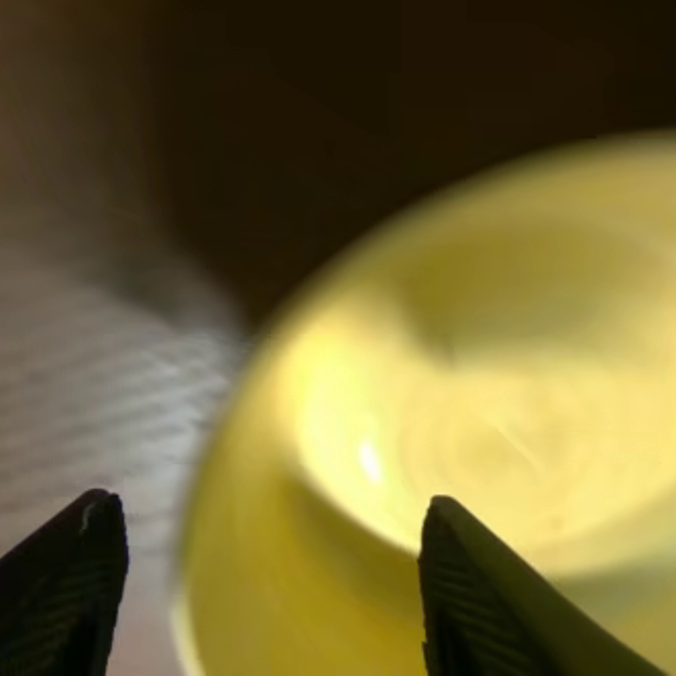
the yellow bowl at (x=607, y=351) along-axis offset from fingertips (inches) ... 1.0
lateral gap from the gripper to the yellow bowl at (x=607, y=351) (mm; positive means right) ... +58
